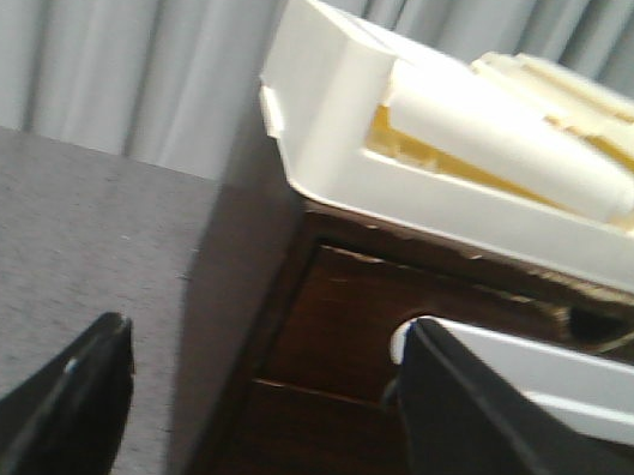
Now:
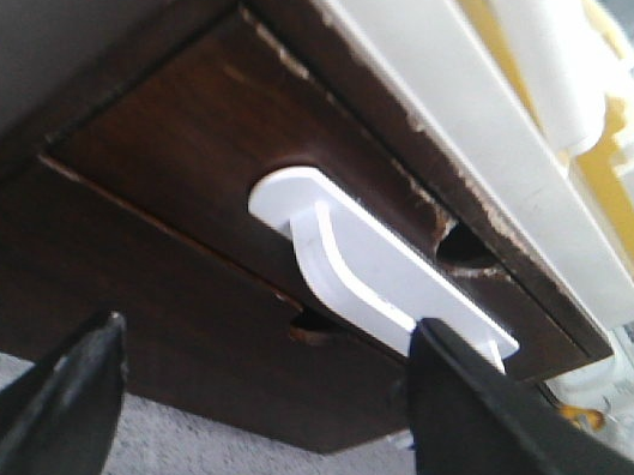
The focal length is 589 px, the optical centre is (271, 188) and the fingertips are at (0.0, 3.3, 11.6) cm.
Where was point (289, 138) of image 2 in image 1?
[396, 303]
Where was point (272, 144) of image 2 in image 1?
[389, 312]
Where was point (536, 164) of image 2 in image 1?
[596, 238]
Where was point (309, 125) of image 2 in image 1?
[402, 288]
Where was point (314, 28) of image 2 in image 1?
[367, 233]
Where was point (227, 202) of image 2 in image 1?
[378, 362]
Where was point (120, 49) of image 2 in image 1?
[273, 296]
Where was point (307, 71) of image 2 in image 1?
[379, 258]
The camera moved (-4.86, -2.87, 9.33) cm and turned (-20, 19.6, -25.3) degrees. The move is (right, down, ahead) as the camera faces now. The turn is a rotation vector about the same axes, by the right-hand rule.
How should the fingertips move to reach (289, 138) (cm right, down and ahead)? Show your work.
In image 1: (396, 303)
Lens distortion: small
Without the rotation = (396, 303) rotated by (20, -19.6, 25.3) degrees = (181, 97)
Shift in x = 181 - 289 = -108 px
Pixels from centre = 181 - 271 = -90 px
Depth = (focal length * move right - pixels from centre * move ahead) / shift = (589 * (-4.86) - (-90) * 9.33) / (-108) = (-2862.54 - (-839.7)) / (-108) = -2022.84 / (-108) = 18.7 cm
Right of the camera = (x - centre x) * depth / focal length = (289 - 271) * 18.7 / 589 = 0.6 cm
Down from the camera = (y - centre y) * depth / focal length = (138 - 188) * 18.7 / 589 = -1.6 cm
Offset = (right, down, depth) - fingertips = (0.6, -1.6, 18.7) - (0.0, 3.3, 11.6) = (0.6, -4.9, 7.1) cm
Between the fingers? no
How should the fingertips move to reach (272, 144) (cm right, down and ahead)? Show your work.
In image 1: (389, 312)
Lens distortion: small
Without the rotation = (389, 312) rotated by (20, -19.6, 25.3) degrees = (171, 102)
Shift in x = 171 - 272 = -101 px
Pixels from centre = 171 - 271 = -100 px
Depth = (focal length * move right - pixels from centre * move ahead) / shift = (589 * (-4.86) - (-100) * 9.33) / (-101) = (-2862.54 - (-933)) / (-101) = -1929.54 / (-101) = 19.1 cm
Right of the camera = (x - centre x) * depth / focal length = (272 - 271) * 19.1 / 589 = 0.0 cm
Down from the camera = (y - centre y) * depth / focal length = (144 - 188) * 19.1 / 589 = -1.4 cm
Offset = (right, down, depth) - fingertips = (0.0, -1.4, 19.1) - (0.0, 3.3, 11.6) = (0.0, -4.7, 7.5) cm
Between the fingers? no
